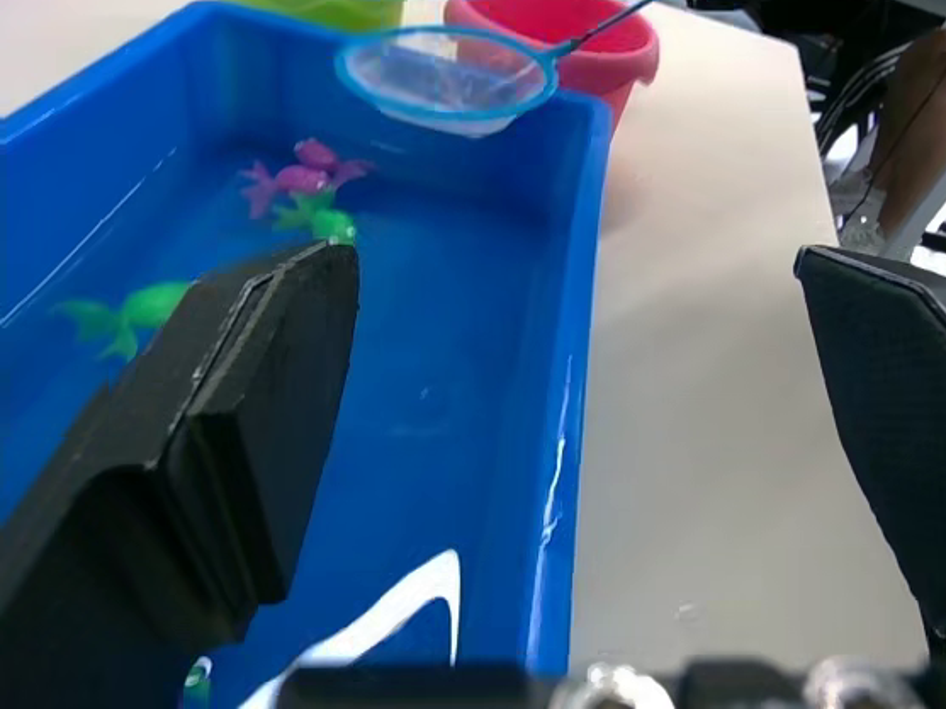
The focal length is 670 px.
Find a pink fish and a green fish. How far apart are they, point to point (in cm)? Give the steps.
Pink fish: pixel (292, 181), depth ≈ 31.0 cm
Green fish: pixel (311, 211), depth ≈ 30.2 cm
Offset across the image ≈ 1.9 cm
Depth offset = 31.0 − 30.2 = 0.8 cm
Distance = √(offset across the image² + depth offset²) = √(1.9² + 0.8²) = 2.1 cm
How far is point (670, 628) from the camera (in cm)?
21.6
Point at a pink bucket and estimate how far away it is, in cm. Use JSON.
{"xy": [537, 11], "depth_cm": 39.9}
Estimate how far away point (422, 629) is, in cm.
18.6
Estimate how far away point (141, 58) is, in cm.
25.5
